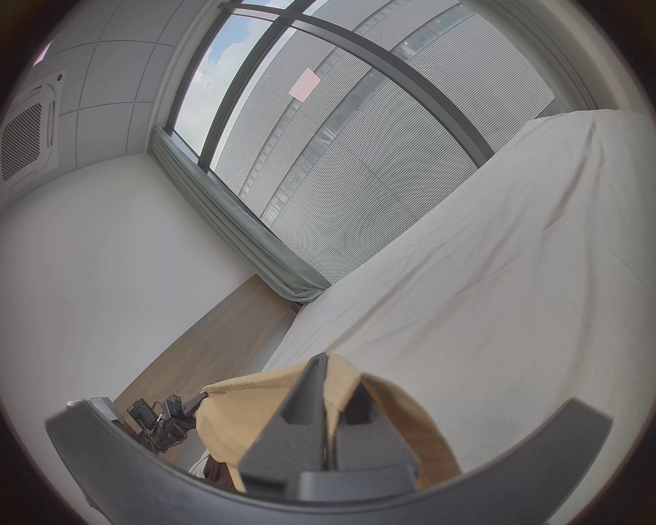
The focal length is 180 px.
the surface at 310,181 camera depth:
110.0cm.
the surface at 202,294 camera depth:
104.2cm.
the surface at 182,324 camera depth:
84.8cm.
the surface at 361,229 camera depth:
113.5cm.
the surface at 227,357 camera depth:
87.5cm.
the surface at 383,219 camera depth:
106.7cm.
